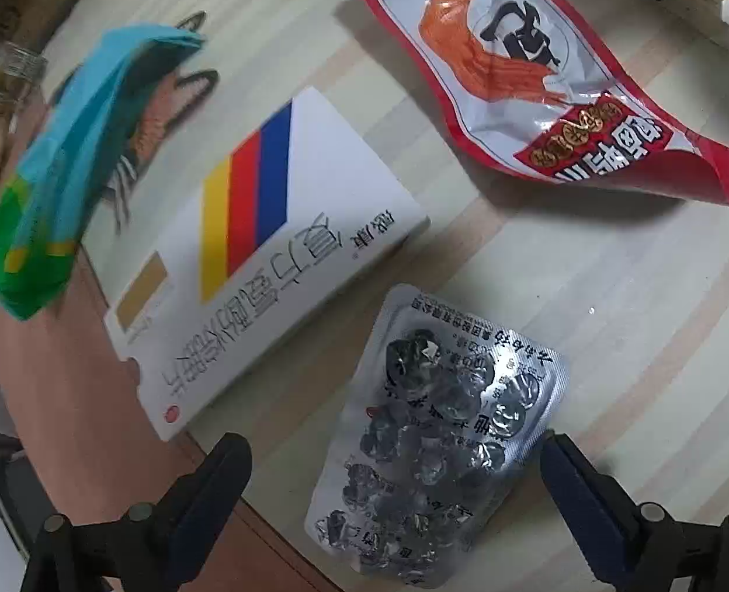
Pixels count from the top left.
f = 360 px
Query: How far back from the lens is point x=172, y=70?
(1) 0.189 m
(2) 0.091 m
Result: (1)
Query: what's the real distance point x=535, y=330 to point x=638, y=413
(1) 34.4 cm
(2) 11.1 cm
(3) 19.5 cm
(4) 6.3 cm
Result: (4)
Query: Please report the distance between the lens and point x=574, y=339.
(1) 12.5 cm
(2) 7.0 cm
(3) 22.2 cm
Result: (1)
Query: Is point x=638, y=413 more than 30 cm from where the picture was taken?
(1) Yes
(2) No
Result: (2)
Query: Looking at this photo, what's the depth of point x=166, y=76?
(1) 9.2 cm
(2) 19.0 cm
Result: (2)
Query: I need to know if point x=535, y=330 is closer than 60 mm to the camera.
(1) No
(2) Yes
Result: (1)
